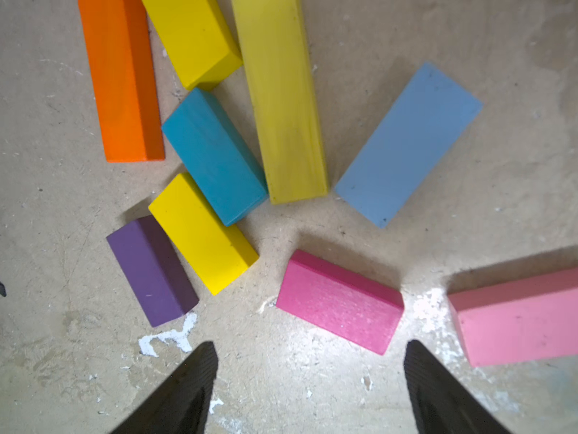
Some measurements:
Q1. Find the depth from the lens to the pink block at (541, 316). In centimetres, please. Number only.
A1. 9.5

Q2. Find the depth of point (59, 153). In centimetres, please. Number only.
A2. 17.7

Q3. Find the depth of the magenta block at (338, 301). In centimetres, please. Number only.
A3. 12.1

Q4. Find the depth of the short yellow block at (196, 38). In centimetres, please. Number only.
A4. 11.8

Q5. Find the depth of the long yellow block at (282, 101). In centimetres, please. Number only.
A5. 11.3

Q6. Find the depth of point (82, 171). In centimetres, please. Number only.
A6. 17.4

